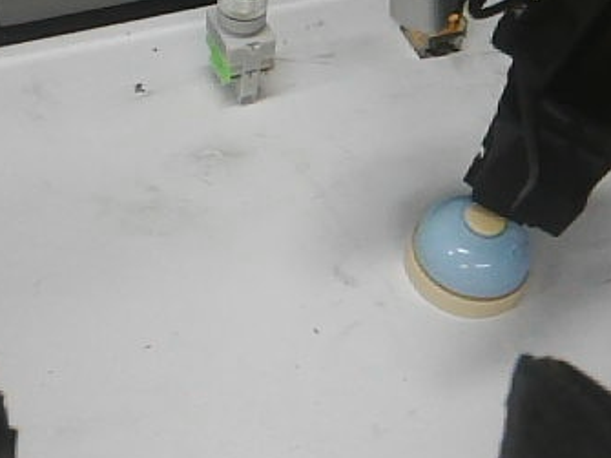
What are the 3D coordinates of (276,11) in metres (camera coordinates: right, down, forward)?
(-0.019, -0.142, 0.583)

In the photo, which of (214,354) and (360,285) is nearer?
(214,354)

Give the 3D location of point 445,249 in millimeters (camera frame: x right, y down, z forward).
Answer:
(68, 10, 440)

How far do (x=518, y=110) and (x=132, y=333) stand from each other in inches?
8.06

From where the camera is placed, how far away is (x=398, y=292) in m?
0.458

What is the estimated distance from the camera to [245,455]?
15.56 inches

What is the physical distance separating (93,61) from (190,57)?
5.9 centimetres

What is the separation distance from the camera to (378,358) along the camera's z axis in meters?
0.433

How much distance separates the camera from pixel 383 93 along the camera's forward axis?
547mm

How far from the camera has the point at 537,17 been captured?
1.112 ft

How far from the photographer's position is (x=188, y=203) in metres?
0.478

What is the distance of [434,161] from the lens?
51.8 centimetres

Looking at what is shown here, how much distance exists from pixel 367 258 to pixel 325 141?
84 mm

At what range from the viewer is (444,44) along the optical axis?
56.9 centimetres

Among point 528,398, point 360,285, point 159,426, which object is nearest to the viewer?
point 528,398

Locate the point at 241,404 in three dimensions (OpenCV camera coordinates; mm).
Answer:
(-29, 80, 410)

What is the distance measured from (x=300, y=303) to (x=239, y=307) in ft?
0.099

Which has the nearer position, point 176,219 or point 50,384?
point 50,384

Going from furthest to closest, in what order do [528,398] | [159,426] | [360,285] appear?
[360,285]
[159,426]
[528,398]

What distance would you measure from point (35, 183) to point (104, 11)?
15.4cm

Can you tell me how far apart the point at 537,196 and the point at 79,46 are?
1.022ft

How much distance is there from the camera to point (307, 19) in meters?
0.581

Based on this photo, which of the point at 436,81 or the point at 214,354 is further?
the point at 436,81
